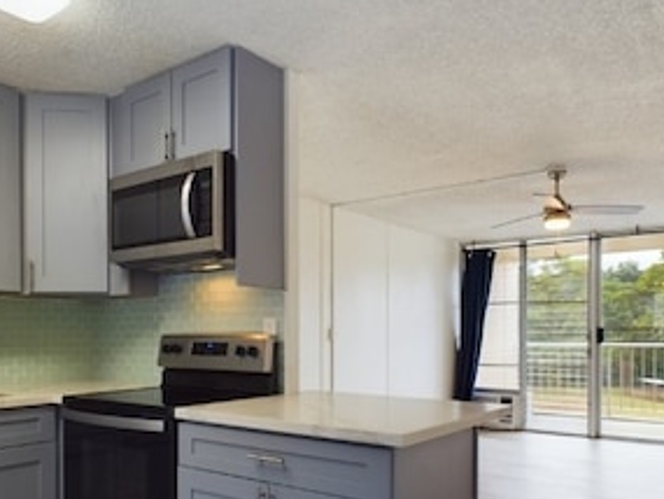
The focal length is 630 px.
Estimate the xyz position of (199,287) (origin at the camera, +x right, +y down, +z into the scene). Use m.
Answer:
(-0.67, 0.21, 3.15)

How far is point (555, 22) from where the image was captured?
8.52ft

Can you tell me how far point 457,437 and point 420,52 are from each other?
1.61m

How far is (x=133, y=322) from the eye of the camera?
345cm

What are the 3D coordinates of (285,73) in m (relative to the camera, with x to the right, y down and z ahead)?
(-0.22, -0.77, 2.96)

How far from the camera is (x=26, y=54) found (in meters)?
2.76

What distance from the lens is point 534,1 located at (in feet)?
7.98

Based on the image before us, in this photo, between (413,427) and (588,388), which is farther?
(588,388)

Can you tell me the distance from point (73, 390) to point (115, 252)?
707mm

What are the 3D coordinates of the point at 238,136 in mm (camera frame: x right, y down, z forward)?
(-391, -450, 2686)

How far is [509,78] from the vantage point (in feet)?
10.2

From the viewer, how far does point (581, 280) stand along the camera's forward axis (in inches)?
292

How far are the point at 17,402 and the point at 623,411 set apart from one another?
6580 mm

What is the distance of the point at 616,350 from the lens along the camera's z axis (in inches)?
283

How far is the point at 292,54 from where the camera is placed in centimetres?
281

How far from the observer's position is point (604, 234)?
7178 mm

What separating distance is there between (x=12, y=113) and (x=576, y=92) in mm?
2739

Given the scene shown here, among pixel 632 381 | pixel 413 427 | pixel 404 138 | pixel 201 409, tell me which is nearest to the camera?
pixel 413 427

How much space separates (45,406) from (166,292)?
0.85m

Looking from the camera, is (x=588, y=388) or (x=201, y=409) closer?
(x=201, y=409)

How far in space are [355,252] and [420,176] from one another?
1647 mm

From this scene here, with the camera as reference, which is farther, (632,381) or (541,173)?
(632,381)

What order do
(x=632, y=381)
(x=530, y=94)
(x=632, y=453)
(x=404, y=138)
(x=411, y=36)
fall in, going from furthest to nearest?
1. (x=632, y=381)
2. (x=632, y=453)
3. (x=404, y=138)
4. (x=530, y=94)
5. (x=411, y=36)
